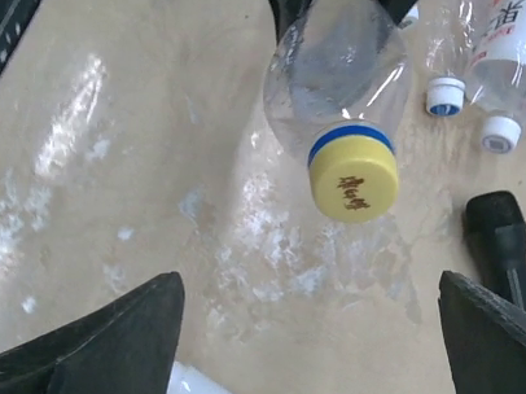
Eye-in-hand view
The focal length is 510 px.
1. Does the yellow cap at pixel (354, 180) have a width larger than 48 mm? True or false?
false
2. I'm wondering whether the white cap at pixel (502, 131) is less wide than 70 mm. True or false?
true
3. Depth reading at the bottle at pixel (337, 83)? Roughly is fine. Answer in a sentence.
The distance between the lens and the bottle at pixel (337, 83) is 188 mm.
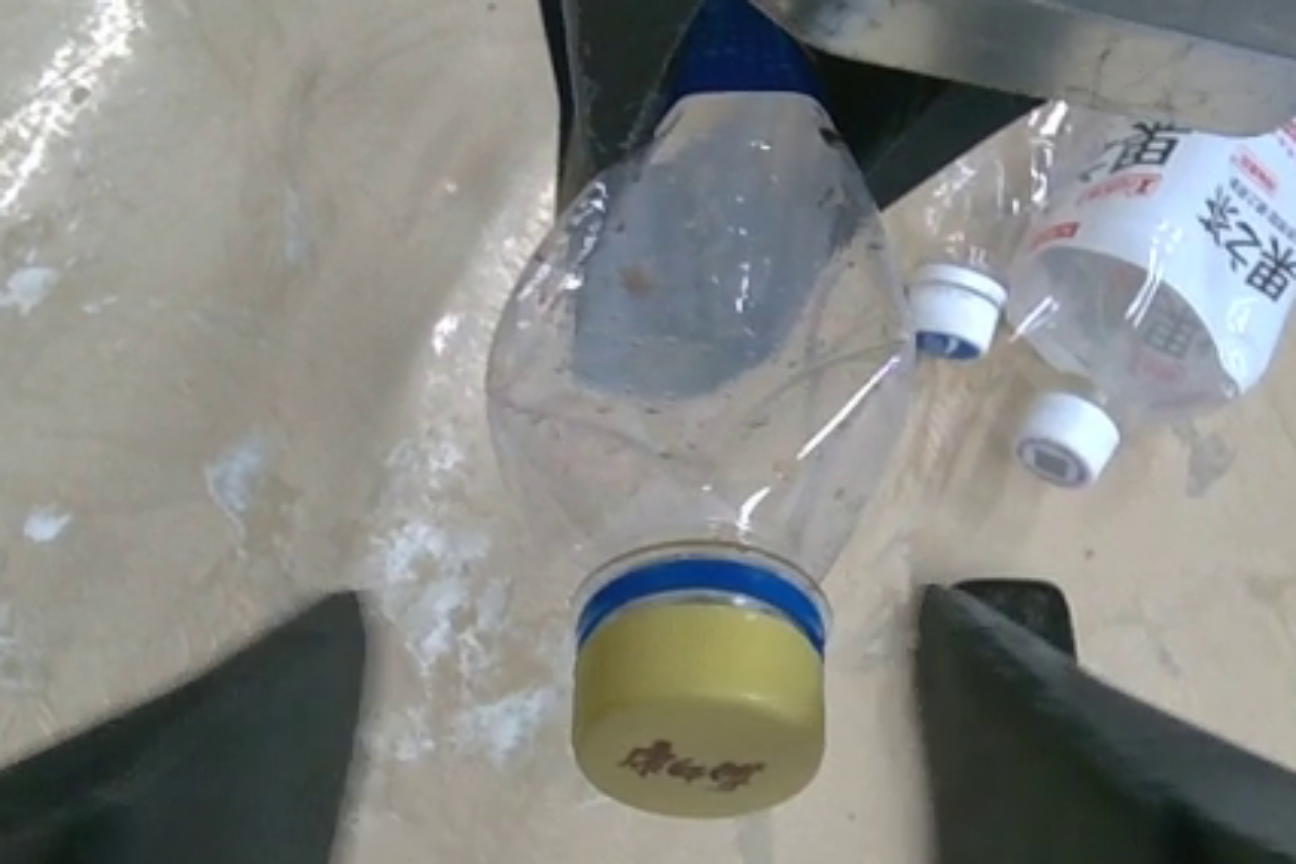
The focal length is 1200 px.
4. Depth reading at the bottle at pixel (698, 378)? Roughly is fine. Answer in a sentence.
The distance between the lens and the bottle at pixel (698, 378) is 156 mm.
